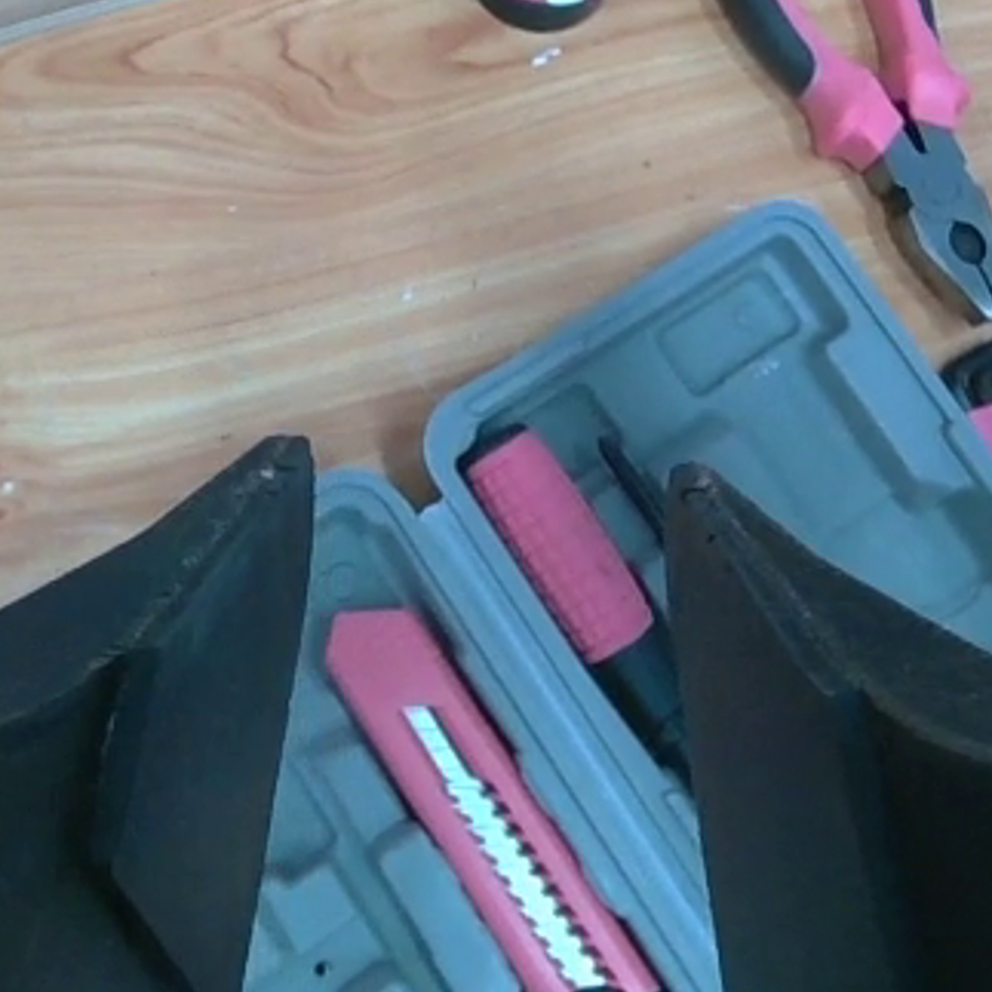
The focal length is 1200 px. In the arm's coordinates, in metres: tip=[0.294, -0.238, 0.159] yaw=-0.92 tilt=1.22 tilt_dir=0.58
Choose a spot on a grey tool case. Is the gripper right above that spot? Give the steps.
Grey tool case: pixel (757, 360)
Spot straight below the gripper: (386, 604)
Offset right in the picture ~ 0.092 m
Offset up in the picture ~ 0.066 m
Picture right, in the arm's axes = (cos(yaw), sin(yaw)) = (cos(-0.92), sin(-0.92)) = (0.606, -0.796)
Picture up, in the arm's axes = (-sin(yaw), cos(yaw)) = (0.796, 0.606)
Move = offset right * picture right + offset up * picture up = 0.092 * (0.606, -0.796) + 0.066 * (0.796, 0.606) = (0.108, -0.033) m
Target = tip + move = (0.294, -0.238) + (0.108, -0.033) = (0.402, -0.271) m
Distance to move = sqrt(0.108**2 + (-0.033)**2) = 0.113 m
Lined up (within 0.02 m)? 0.113 >= 0.02, so no
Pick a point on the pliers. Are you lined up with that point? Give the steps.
Pliers: pixel (886, 121)
Spot straight below the gripper: (386, 604)
Offset right in the picture ~ 0.128 m
Offset up in the picture ~ 0.133 m
Picture right, in the arm's axes = (cos(yaw), sin(yaw)) = (cos(-0.92), sin(-0.92)) = (0.606, -0.796)
Picture up, in the arm's axes = (-sin(yaw), cos(yaw)) = (0.796, 0.606)
Move = offset right * picture right + offset up * picture up = 0.128 * (0.606, -0.796) + 0.133 * (0.796, 0.606) = (0.183, -0.021) m
Target = tip + move = (0.294, -0.238) + (0.183, -0.021) = (0.477, -0.259) m
Distance to move = sqrt(0.183**2 + (-0.021)**2) = 0.184 m
Lined up (within 0.02 m)? 0.184 >= 0.02, so no
